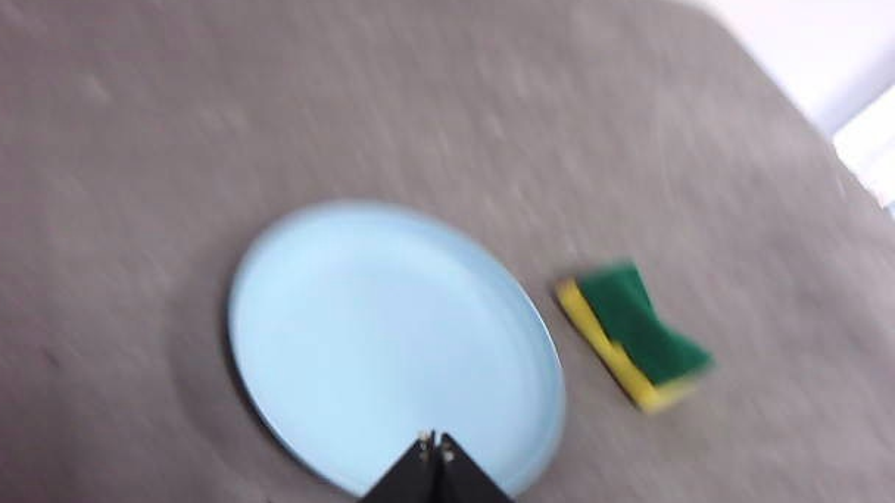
Locate the plate and estimate the distance from the camera (mm). Write "None" for anything that's not in the picture.
(395,341), 401 mm
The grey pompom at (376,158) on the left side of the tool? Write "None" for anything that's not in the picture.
None
In gripper-forward terms, how far away is the sponge from the tips? Use mm. Write "None" for anything that's not in the picture.
307 mm
